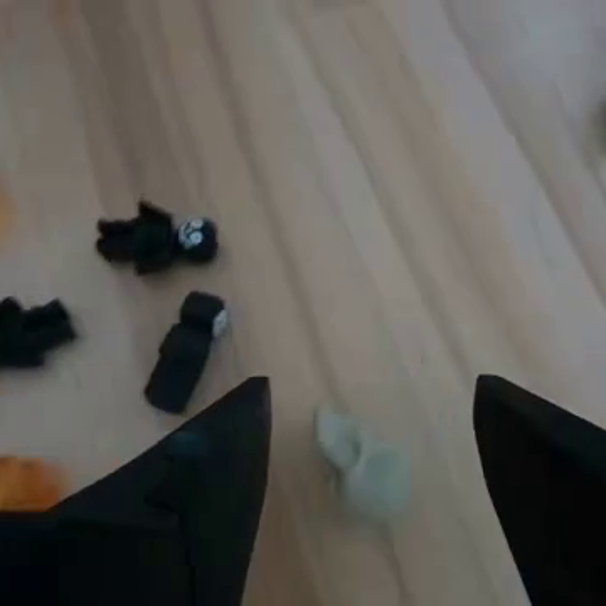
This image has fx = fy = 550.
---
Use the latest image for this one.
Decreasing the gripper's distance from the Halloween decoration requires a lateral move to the left.
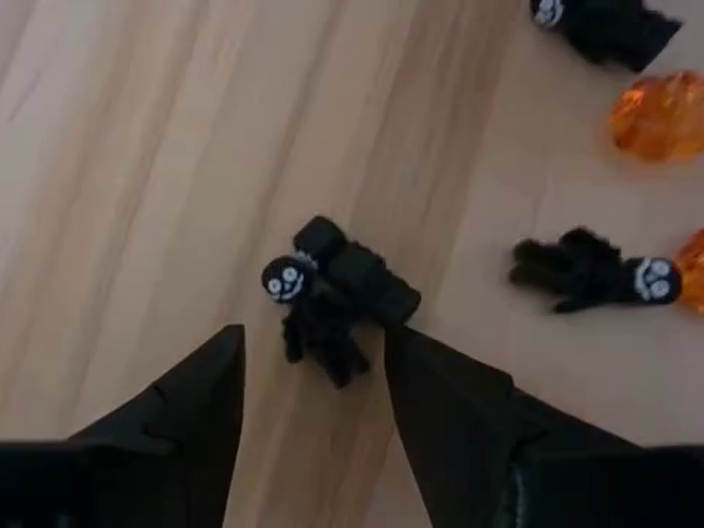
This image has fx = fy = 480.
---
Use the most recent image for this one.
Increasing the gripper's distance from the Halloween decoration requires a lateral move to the left.
